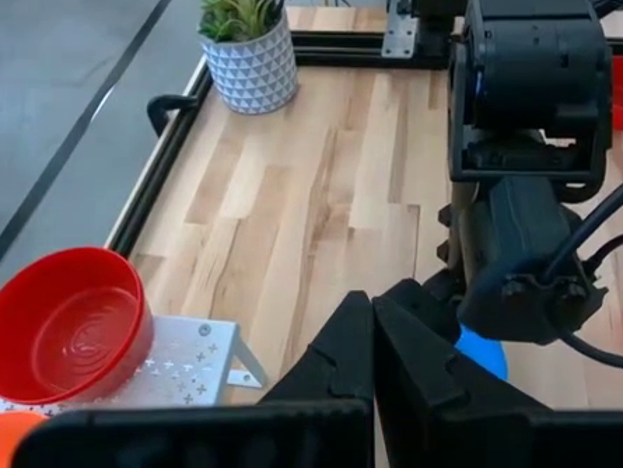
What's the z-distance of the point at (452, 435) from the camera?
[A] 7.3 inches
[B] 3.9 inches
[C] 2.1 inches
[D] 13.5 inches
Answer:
C
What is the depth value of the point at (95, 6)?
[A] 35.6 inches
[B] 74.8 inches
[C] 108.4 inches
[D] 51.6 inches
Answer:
C
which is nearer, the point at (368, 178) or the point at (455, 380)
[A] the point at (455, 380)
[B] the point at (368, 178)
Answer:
A
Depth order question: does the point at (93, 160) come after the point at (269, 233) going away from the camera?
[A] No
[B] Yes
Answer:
B
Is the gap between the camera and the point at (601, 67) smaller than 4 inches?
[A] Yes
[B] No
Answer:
B
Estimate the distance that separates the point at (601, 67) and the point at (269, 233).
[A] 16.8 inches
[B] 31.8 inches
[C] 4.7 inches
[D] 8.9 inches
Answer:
A
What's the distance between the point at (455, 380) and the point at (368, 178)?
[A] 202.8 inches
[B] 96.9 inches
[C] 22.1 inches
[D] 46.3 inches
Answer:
C
